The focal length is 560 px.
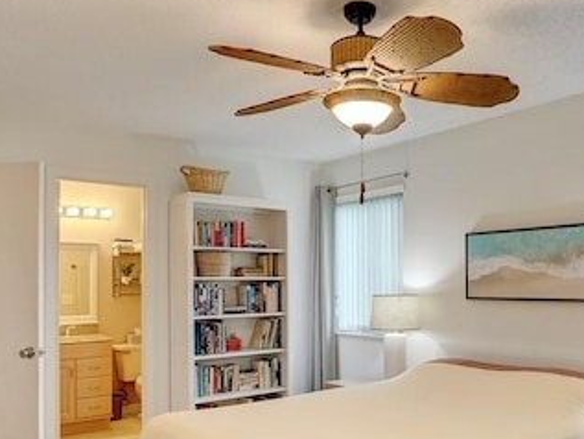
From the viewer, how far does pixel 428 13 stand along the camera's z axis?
92.1 inches

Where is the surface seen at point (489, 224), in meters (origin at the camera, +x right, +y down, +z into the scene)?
(1.34, 0.03, 3.69)

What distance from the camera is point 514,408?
2621 mm

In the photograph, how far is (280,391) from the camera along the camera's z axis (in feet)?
15.5

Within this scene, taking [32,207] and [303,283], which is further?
[303,283]

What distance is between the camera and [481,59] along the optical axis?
2.80m

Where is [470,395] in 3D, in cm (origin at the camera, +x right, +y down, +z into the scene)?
(99, 97, 294)

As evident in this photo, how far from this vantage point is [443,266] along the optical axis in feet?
13.1

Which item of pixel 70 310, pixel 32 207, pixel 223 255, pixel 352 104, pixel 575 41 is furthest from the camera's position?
pixel 70 310

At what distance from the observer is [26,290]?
369 centimetres

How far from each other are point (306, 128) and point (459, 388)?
212cm

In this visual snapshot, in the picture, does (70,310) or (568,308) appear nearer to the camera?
(568,308)

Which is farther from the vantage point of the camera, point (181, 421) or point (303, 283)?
point (303, 283)

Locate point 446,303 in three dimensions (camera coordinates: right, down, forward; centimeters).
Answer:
(112, 60, 392)

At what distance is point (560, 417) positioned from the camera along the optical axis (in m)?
2.39

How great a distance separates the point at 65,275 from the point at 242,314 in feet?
6.75

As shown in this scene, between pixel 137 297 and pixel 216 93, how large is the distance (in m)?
3.22

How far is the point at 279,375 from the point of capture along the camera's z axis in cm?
477

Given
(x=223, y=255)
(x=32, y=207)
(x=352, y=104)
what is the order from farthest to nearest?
(x=223, y=255) > (x=32, y=207) > (x=352, y=104)

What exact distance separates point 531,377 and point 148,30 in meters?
2.53

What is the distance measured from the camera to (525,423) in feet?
7.71

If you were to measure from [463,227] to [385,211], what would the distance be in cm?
85

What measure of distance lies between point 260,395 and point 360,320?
1.05 metres
